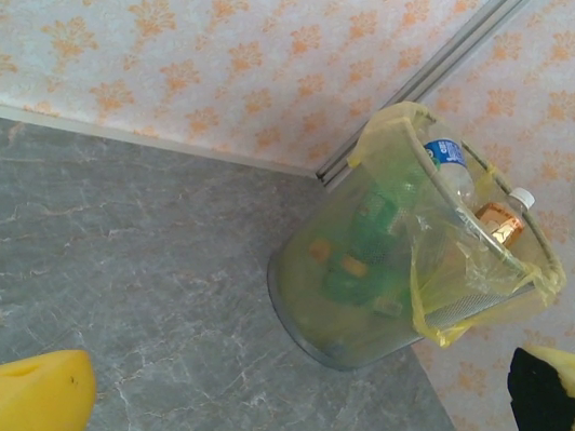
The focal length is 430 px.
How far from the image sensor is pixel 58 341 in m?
0.373

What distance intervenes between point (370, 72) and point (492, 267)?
46.3 centimetres

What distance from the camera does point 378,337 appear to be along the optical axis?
1.661 ft

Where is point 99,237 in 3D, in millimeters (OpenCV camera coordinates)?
(-204, 23, 464)

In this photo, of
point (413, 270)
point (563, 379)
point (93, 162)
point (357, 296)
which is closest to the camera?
point (563, 379)

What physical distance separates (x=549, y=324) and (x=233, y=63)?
0.615 m

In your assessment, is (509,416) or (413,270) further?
(509,416)

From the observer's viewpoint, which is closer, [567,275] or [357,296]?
[357,296]

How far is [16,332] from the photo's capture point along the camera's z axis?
356 millimetres

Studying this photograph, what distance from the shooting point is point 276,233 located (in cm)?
67.2

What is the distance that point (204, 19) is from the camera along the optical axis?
530 millimetres

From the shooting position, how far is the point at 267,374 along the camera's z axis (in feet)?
1.621

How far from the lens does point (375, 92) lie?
791 mm

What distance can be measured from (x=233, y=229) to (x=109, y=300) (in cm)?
22.3

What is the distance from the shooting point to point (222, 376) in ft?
1.494

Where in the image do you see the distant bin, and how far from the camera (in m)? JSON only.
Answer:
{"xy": [405, 266], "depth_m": 0.437}

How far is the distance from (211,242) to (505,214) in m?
0.383

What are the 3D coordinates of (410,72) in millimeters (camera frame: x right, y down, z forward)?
(228, -266, 784)
